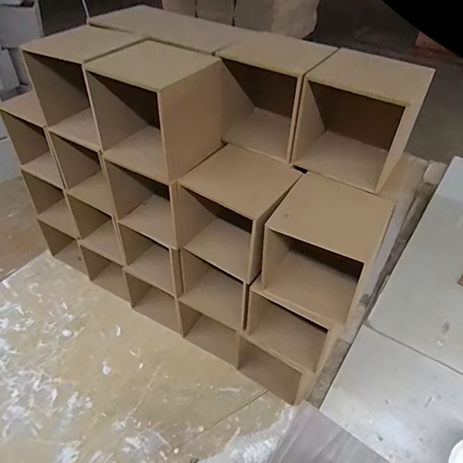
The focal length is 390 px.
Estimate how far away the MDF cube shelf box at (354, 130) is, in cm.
47.1
